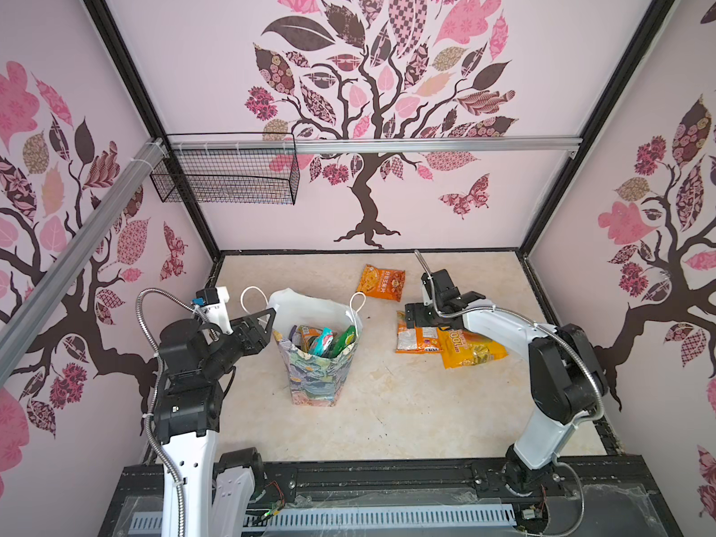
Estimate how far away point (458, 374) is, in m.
0.928
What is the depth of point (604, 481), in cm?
76.6
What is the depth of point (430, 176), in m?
1.064
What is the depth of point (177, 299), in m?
0.541
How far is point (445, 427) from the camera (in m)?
0.841
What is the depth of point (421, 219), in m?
1.194
